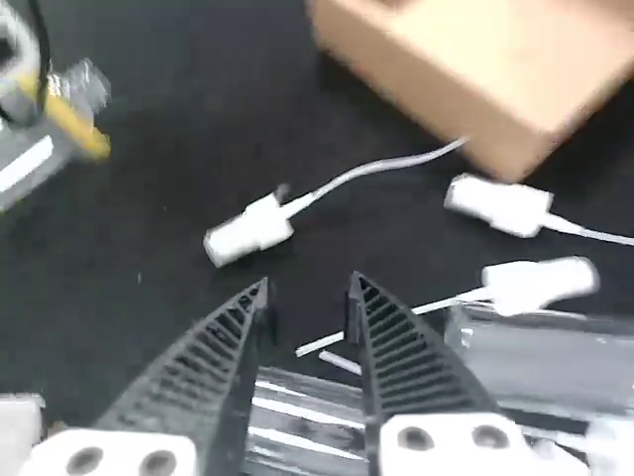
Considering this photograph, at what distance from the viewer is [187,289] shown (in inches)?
9.42

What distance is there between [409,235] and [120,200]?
0.546 ft

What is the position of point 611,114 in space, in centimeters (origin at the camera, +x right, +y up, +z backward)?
(16.8, 6.6, -25.1)

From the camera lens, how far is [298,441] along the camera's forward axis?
0.206 metres

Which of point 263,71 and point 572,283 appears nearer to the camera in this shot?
point 572,283

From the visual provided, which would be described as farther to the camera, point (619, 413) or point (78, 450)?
point (619, 413)

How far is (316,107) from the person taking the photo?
0.270 m

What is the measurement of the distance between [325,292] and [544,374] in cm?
10.4

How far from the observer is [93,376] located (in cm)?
22.8

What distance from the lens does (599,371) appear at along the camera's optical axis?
0.619 ft

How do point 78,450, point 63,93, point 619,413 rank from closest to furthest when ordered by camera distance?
point 78,450
point 619,413
point 63,93

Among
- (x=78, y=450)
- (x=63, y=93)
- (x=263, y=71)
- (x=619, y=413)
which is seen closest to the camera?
(x=78, y=450)

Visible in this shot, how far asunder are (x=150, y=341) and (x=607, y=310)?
22.4cm

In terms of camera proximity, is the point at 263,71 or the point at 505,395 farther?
the point at 263,71

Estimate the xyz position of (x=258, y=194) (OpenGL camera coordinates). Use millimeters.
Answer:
(-30, 21, -254)

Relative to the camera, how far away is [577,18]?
10.64 inches

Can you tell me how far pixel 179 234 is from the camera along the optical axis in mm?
251

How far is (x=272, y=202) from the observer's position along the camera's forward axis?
0.237 meters

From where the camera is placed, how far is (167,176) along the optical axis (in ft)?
0.871

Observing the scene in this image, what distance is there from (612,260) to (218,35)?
26.7 centimetres

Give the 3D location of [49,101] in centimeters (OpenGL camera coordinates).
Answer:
(-12.6, 6.3, -21.7)

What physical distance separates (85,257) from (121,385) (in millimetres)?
75

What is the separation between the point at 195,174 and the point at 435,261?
14.4 centimetres
